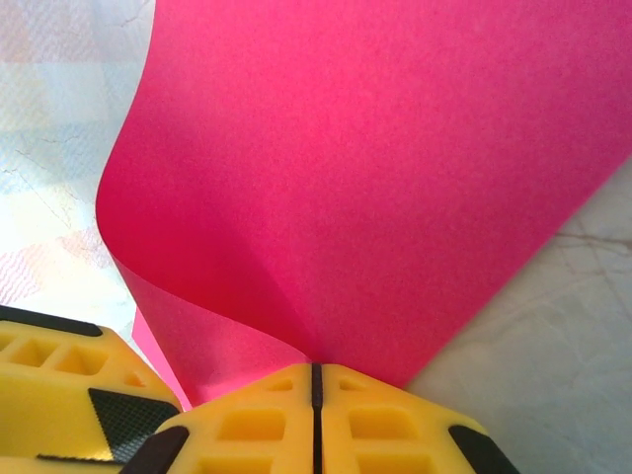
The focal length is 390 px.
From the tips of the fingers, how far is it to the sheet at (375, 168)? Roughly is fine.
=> roughly 6 centimeters
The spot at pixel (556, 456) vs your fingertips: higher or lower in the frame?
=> lower
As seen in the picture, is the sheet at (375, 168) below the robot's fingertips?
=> no
